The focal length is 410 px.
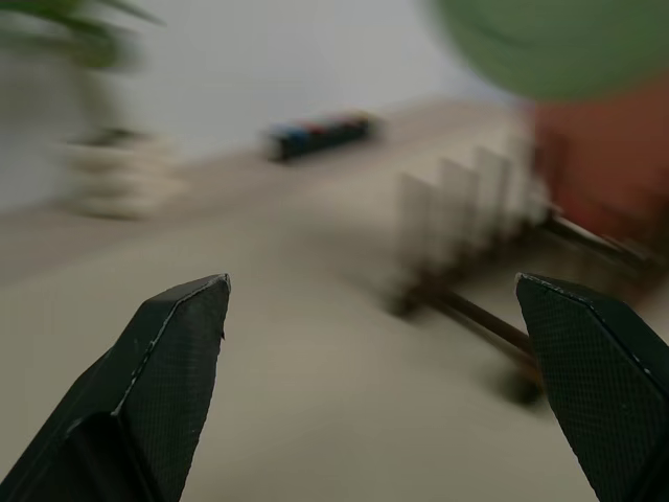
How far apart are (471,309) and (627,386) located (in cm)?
21.4

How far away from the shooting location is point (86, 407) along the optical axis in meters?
0.056

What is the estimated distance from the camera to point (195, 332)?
0.263 ft

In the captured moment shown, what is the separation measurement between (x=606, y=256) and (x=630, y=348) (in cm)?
32.6

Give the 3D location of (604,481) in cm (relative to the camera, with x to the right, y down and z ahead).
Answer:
(4.6, 3.9, 6.9)

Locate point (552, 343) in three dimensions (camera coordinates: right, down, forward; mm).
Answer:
(46, 19, 87)

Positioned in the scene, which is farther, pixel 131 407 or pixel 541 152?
pixel 541 152

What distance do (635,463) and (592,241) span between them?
1.105 ft

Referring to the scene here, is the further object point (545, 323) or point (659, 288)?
point (659, 288)

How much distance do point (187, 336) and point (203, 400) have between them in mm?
16

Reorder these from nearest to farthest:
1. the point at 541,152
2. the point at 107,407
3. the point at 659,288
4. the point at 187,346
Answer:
the point at 107,407
the point at 187,346
the point at 659,288
the point at 541,152

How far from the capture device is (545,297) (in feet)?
0.292

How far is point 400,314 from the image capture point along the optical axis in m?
0.288

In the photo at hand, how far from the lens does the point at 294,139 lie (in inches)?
22.60

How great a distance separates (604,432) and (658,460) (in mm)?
11

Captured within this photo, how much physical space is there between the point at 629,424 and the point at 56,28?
535mm

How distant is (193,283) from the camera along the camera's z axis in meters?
0.088

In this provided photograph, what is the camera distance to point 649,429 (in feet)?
0.193

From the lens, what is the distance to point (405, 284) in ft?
0.951

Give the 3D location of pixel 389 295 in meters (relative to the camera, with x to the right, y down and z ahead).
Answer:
(0.041, 0.033, 0.311)

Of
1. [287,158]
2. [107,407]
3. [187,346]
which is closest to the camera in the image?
[107,407]

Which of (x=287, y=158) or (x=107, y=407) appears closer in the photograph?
(x=107, y=407)

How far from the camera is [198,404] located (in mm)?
79
